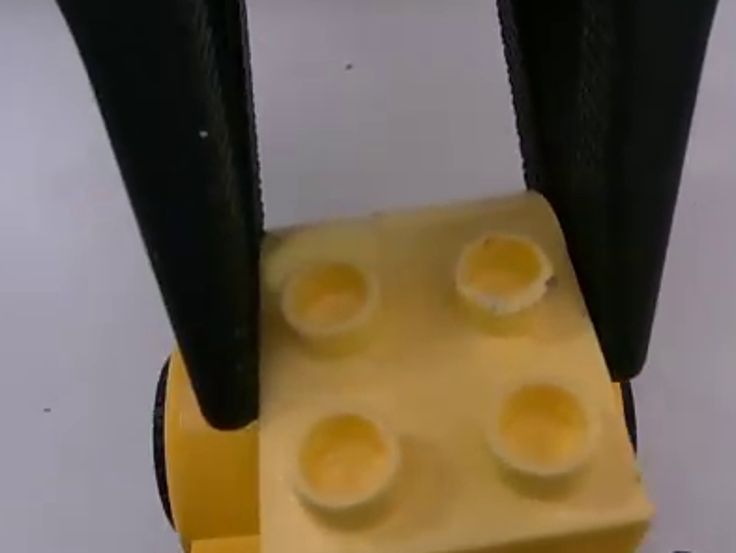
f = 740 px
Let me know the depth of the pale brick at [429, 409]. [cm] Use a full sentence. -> The pale brick at [429, 409] lies at roughly 6.9cm from the camera.
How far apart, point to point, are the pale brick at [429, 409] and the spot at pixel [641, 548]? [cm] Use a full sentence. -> From the pale brick at [429, 409] to the spot at pixel [641, 548] it is 5.5cm.
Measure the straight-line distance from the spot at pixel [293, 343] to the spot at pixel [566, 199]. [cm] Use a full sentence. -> Going straight from the spot at pixel [293, 343] to the spot at pixel [566, 199] covers 3.3cm.
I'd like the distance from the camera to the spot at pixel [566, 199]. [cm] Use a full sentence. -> The camera depth at the spot at pixel [566, 199] is 7.9cm.
